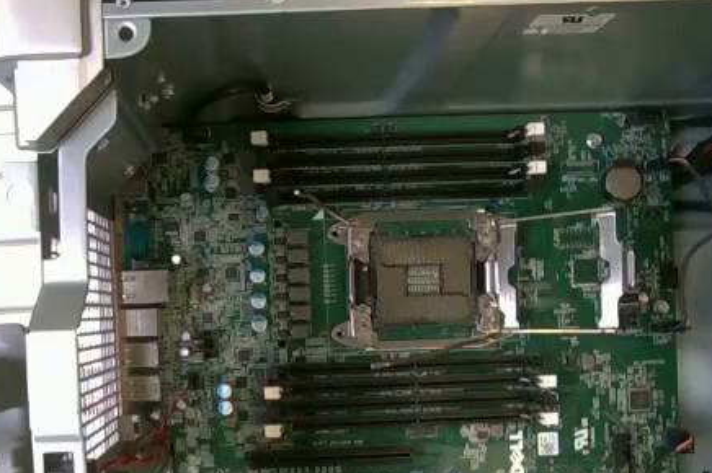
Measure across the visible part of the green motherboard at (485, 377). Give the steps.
Real span ≈ 28.8 cm
Opposite edges: (160, 379), (674, 376)
Span in the image = √((674 − 160)² + (379 − 376)²) = 514 px
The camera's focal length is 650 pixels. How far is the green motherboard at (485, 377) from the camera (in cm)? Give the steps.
Depth = focal length × real span ÷ span in the image = 650 × 28.8 ÷ 514 = 36.4 cm
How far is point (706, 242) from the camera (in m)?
0.353
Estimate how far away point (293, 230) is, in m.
0.351
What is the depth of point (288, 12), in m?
0.212
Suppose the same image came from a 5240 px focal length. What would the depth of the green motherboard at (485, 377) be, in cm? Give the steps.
Depth = focal length × real span ÷ span in the image = 5240 × 28.8 ÷ 514 = 293.6 cm
